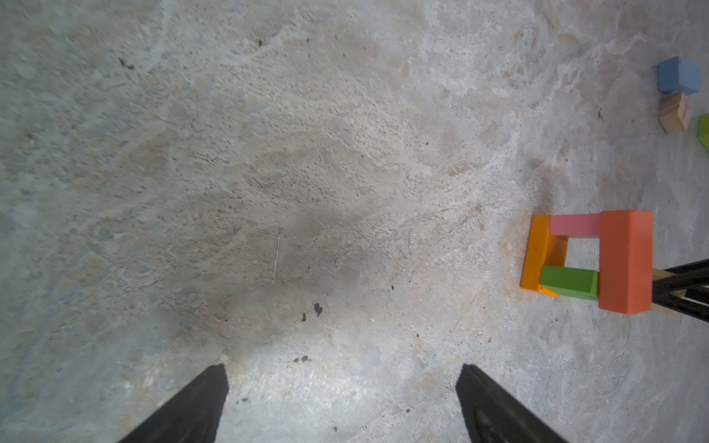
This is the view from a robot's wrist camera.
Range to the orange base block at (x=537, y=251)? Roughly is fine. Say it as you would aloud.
eight inches

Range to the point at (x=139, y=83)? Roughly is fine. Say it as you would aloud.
four inches

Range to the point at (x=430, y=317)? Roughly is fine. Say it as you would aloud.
seven inches

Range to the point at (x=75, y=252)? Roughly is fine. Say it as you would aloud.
four inches

